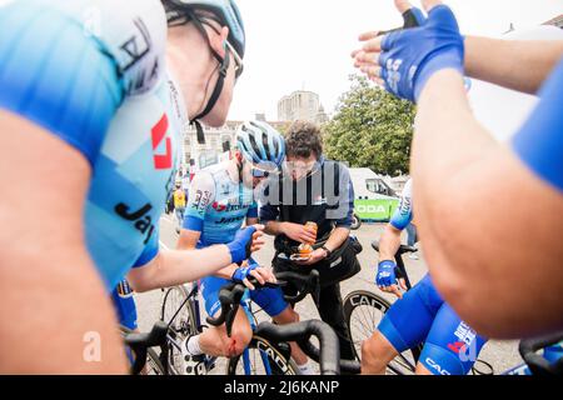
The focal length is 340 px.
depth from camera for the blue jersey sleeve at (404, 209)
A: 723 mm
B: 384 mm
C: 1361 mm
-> C
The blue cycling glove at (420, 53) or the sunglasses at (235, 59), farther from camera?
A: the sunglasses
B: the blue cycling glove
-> A
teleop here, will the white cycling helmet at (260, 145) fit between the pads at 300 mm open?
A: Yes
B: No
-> A
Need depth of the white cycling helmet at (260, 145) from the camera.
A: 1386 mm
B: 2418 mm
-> A
